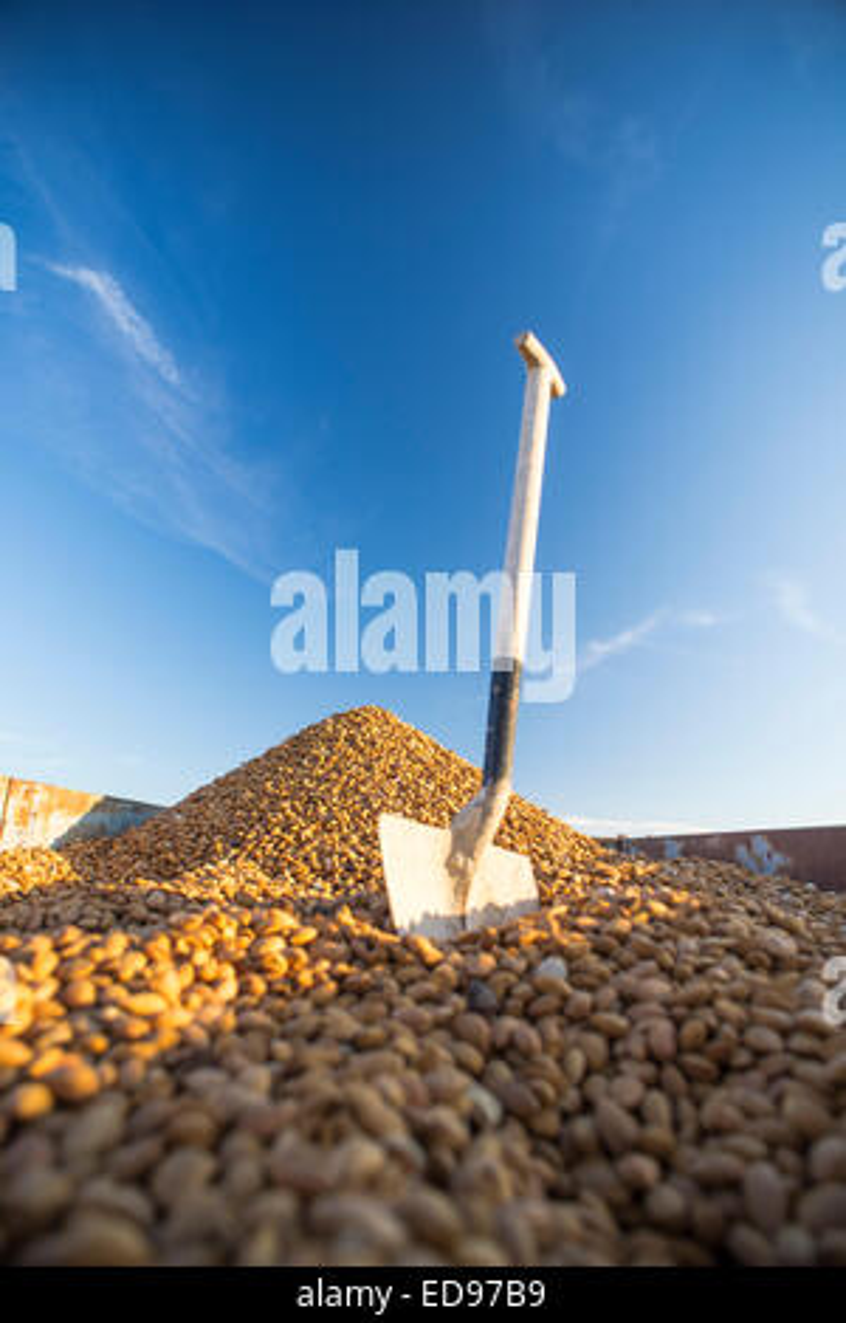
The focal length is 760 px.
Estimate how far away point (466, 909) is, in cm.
120.3
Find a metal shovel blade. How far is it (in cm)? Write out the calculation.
Location: (438, 887)
Opposite edges: (382, 861), (537, 906)
Size in pixels = sqrt((537 - 382)^2 + (906 - 861)^2) = 161 px
True size ≈ 25.3 cm
Depth = focal length * true size / size in pixels = 760 * 25.3 / 161 = 119.4 cm
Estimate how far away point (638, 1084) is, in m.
0.772
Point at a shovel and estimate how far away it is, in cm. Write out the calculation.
Location: (469, 853)
Opposite edges: (446, 937), (537, 339)
Size in pixels = sqrt((537 - 446)^2 + (937 - 339)^2) = 605 px
True size ≈ 97.8 cm
Depth = focal length * true size / size in pixels = 760 * 97.8 / 605 = 122.9 cm
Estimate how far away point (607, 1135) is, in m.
0.736
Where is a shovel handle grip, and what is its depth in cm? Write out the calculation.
Location: (520, 554)
Opposite edges: (486, 785), (542, 345)
Size in pixels = sqrt((542 - 486)^2 + (785 - 345)^2) = 444 px
True size ≈ 74.9 cm
Depth = focal length * true size / size in pixels = 760 * 74.9 / 444 = 128.2 cm
